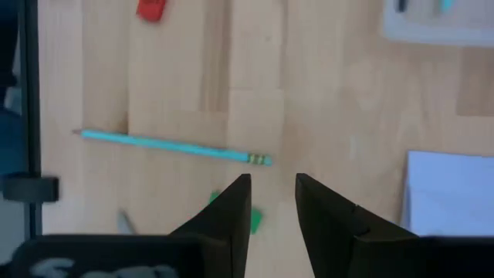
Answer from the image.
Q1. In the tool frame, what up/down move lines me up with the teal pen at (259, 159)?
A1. 3.8 cm down

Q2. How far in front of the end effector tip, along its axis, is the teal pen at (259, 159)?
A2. 10.4 cm

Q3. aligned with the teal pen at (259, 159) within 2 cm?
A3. nope

